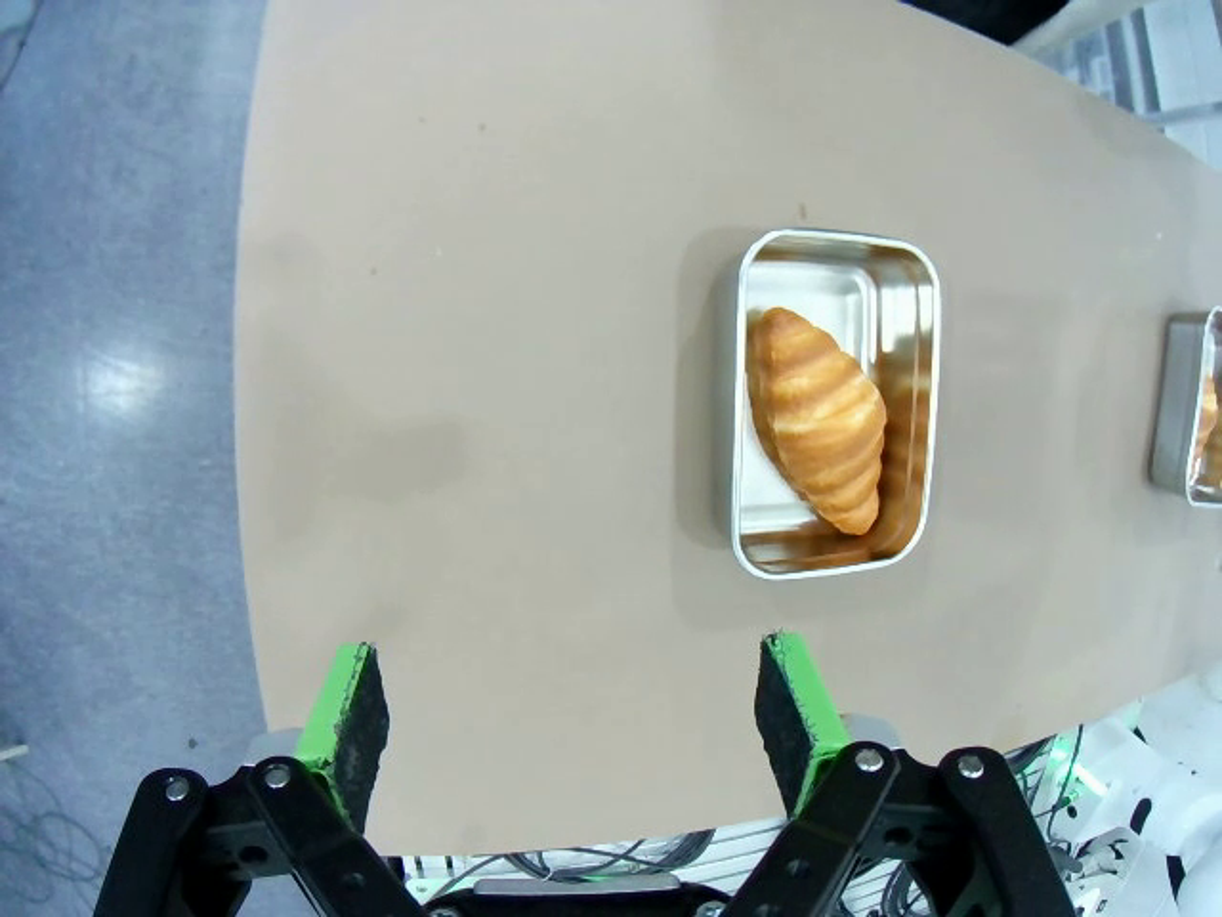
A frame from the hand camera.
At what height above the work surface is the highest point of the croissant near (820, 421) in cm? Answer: Its top is 5.0 cm up.
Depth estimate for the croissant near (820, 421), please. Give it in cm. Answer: The croissant near (820, 421) sits about 36.6 cm away.
